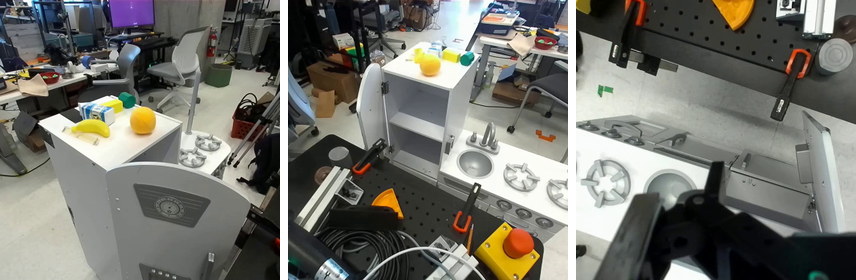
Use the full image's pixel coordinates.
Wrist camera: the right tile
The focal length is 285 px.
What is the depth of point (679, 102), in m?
1.236
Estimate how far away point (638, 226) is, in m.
0.097
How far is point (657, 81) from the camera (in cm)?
122.8
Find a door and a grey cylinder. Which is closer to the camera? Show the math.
Door: pixel (828, 174), depth ≈ 33.9 cm
Grey cylinder: pixel (834, 56), depth ≈ 37.6 cm
Depths: 33.9 < 37.6
Closer: door
